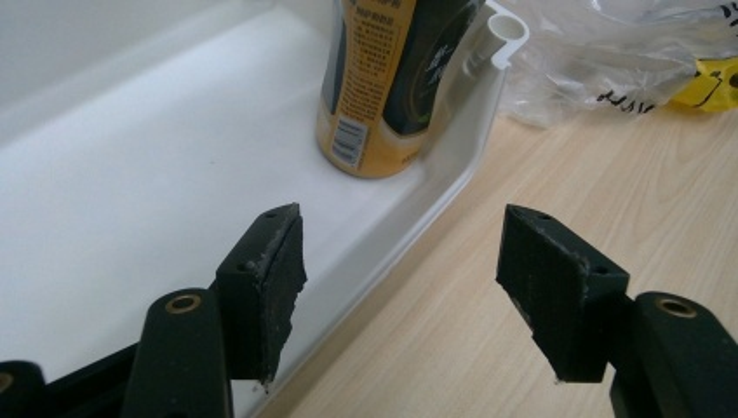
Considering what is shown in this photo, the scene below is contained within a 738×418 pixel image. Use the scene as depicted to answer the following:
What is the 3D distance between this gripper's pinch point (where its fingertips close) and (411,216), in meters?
0.073

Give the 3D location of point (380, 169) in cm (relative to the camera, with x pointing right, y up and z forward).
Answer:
(0.6, 2.1, 20.0)

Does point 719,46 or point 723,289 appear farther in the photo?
point 719,46

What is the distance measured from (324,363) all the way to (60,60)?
0.209m

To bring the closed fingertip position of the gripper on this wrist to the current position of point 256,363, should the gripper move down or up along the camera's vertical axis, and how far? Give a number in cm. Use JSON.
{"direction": "down", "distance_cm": 2.2}

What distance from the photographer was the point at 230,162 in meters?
0.203

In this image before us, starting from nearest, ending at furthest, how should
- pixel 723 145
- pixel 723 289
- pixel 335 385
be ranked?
pixel 335 385
pixel 723 289
pixel 723 145

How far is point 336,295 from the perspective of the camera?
0.171m

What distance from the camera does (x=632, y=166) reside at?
0.247 meters

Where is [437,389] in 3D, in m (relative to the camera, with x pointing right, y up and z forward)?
(0.031, -0.081, 0.170)

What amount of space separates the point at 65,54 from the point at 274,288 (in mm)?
214

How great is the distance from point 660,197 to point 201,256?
0.274 m

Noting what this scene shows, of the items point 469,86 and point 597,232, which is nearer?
point 469,86

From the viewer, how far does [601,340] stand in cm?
7.2

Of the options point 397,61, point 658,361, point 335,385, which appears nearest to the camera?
point 658,361

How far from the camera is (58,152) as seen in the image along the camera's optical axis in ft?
0.626

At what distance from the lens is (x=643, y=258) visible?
8.55 inches

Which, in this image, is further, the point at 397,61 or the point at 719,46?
the point at 719,46

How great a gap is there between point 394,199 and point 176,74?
0.149 m

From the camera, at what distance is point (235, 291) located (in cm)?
6.9

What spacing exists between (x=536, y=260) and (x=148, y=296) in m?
0.162

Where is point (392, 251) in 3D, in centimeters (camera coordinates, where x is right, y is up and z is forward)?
(1.0, -1.9, 16.7)

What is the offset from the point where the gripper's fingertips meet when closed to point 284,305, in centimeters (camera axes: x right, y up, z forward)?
(-2.8, -1.4, -3.1)

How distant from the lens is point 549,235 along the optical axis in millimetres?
81

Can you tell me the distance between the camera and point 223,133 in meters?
0.210

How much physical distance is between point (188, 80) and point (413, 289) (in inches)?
6.94

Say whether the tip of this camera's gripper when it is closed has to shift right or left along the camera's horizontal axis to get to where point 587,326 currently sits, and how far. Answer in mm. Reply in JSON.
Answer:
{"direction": "right", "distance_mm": 32}
